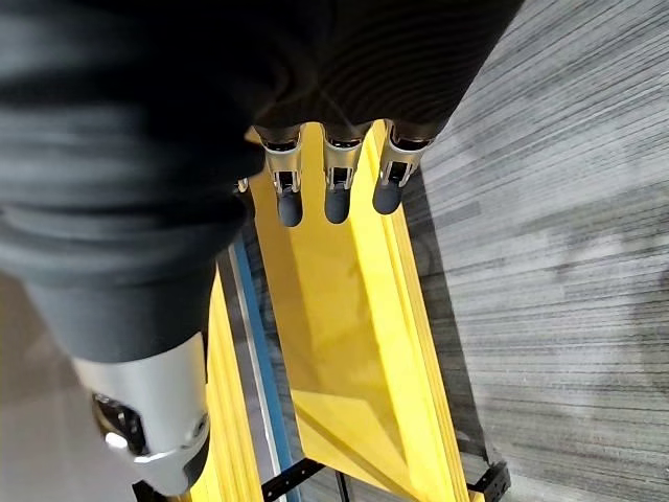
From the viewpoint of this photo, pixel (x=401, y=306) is 545 millimeters away.
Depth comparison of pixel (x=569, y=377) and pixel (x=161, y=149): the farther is pixel (x=569, y=377).
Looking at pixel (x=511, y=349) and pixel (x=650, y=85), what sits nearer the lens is pixel (x=650, y=85).
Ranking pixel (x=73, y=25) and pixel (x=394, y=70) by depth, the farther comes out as pixel (x=394, y=70).
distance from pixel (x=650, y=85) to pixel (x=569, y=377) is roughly 448 millimeters
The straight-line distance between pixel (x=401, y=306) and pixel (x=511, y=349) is 252 millimeters.
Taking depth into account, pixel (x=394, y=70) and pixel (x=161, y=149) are 54 millimeters apart.
